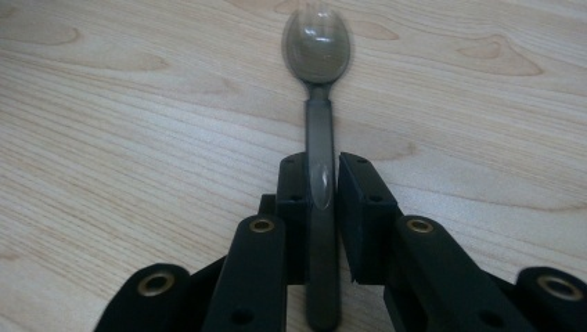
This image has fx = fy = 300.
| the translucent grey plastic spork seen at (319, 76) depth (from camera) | 13 cm |
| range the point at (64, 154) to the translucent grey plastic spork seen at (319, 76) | 11 cm |
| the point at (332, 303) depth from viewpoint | 8 cm |
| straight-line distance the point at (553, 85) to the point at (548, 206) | 6 cm |
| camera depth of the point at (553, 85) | 13 cm |
